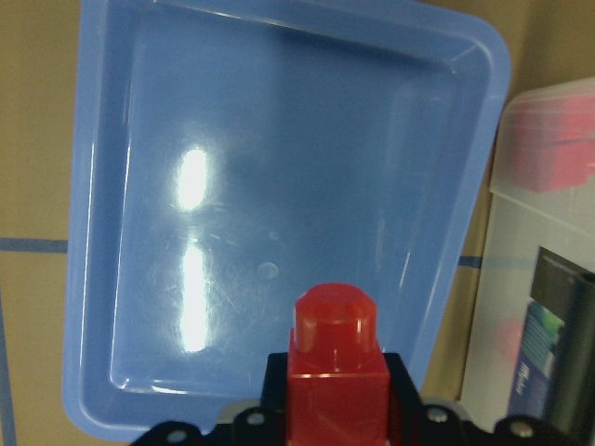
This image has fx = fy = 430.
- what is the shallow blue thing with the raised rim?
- It's an empty blue plastic tray.
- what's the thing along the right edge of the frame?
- a clear plastic container
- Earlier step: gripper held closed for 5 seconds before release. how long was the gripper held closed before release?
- It was held closed for 5 seconds.
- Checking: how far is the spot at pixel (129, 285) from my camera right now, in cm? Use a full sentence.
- Measured from the camera, the spot at pixel (129, 285) is 32.4 cm away.
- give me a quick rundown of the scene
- An empty blue tray sits on a tan surface with dark lines on it, with bright light reflections on its base. A clear plastic container holding some red and dark items is to its right. The gripper, with red and black parts, comes in from the bottom.
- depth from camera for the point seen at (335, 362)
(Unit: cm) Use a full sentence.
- The depth of the point seen at (335, 362) is 13.8 cm.
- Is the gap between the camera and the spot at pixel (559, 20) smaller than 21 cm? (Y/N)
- N
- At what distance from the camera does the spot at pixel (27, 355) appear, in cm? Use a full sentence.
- The spot at pixel (27, 355) is at a depth of 34.1 cm.
